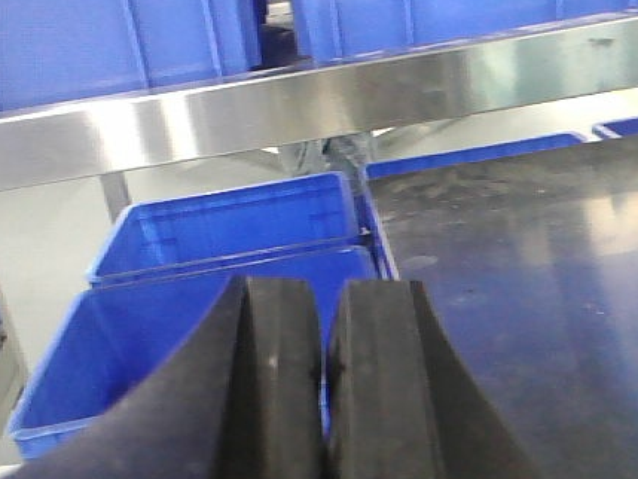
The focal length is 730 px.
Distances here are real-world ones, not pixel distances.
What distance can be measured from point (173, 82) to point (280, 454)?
1.902 feet

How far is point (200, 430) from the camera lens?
7.9 centimetres

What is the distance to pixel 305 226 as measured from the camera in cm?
138.7

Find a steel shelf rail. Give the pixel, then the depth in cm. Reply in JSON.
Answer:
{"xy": [290, 115], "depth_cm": 60.8}

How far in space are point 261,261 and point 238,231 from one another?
287 millimetres

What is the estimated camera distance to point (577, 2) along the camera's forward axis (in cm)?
64.5

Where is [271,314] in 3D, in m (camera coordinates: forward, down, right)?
(0.113, 0.011, -0.007)

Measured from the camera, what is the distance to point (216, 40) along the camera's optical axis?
61.9cm

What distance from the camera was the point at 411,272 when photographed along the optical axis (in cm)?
47.7

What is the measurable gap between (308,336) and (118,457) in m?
0.04

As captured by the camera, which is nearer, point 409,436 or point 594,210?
point 409,436

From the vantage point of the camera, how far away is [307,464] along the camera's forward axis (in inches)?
3.44

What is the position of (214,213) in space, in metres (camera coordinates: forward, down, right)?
(1.371, -0.049, -0.195)

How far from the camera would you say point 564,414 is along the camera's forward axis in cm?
34.2

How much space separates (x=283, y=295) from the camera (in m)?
0.12

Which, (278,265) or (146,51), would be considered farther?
(278,265)

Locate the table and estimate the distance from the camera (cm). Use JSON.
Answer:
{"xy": [588, 286], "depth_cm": 43.5}

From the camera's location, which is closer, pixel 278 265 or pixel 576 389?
pixel 576 389

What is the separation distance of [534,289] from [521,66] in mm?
239
